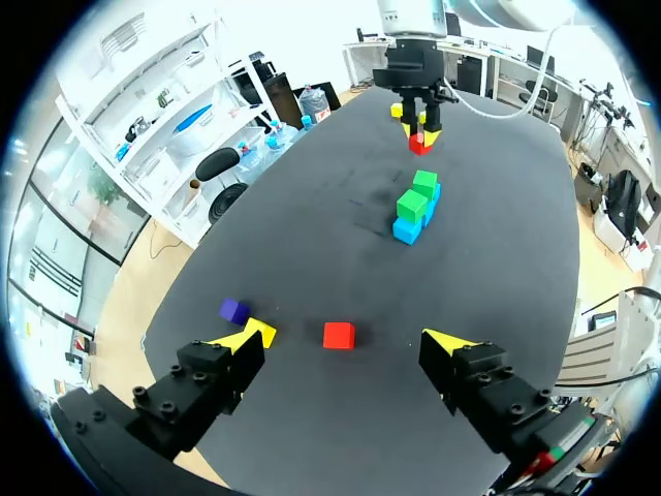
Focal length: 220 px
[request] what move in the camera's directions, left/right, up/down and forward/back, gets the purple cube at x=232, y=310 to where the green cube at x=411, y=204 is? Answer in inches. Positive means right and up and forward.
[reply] [+9.6, +5.7, -0.8]
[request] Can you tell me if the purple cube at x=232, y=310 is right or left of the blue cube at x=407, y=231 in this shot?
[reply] left
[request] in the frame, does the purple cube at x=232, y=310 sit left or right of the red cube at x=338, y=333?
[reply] left
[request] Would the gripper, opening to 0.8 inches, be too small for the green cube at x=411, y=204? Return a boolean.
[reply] True
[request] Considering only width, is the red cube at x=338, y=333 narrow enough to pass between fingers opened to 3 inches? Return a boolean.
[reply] True
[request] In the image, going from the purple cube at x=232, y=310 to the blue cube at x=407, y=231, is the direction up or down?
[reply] up
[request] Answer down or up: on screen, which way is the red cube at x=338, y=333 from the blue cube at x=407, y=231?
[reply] down
